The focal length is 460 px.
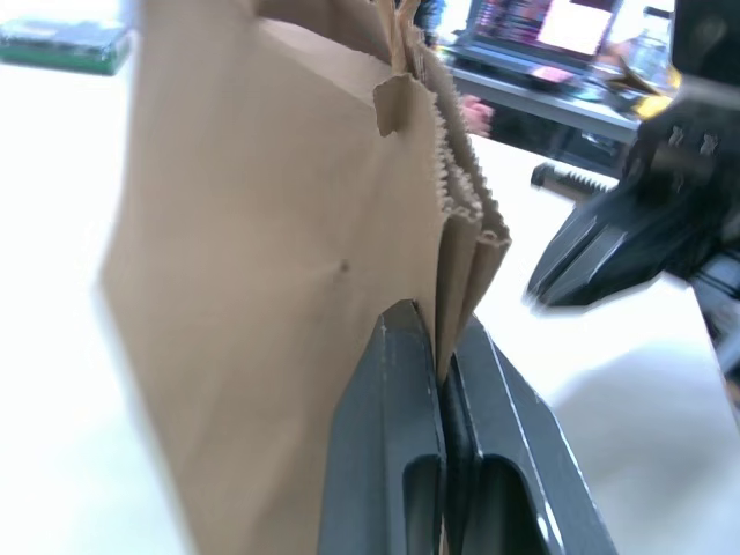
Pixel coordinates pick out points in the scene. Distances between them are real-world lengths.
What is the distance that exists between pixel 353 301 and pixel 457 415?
0.049 meters

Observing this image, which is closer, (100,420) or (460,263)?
(460,263)

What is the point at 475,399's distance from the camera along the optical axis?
0.064m

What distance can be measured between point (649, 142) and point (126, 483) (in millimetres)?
212

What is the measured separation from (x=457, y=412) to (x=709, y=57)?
0.526 ft

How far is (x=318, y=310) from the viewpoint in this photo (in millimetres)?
113

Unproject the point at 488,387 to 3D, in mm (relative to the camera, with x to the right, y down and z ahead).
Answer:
(17, 16, 66)

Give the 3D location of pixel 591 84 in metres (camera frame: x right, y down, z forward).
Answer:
(0.500, -0.441, 1.021)

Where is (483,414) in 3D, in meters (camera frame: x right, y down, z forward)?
(0.016, 0.018, 0.062)

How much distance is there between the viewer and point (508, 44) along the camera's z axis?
42.72 inches

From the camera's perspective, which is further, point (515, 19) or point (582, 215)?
point (515, 19)

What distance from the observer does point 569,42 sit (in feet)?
3.421

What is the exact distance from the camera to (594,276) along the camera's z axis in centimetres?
13.0

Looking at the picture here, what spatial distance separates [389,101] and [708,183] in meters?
0.129

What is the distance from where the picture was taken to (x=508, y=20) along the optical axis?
3.485 feet

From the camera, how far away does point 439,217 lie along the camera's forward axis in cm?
7.0

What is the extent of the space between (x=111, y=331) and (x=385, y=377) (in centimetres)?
17.1

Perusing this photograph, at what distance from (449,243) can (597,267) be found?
3.25 inches

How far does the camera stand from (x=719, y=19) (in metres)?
0.145

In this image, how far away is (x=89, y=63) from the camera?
0.458 m

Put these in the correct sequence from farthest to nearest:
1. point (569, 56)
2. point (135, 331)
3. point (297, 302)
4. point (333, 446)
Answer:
point (569, 56) > point (135, 331) > point (297, 302) > point (333, 446)

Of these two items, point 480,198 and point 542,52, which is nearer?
point 480,198

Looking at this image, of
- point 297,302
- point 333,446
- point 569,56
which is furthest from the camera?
point 569,56
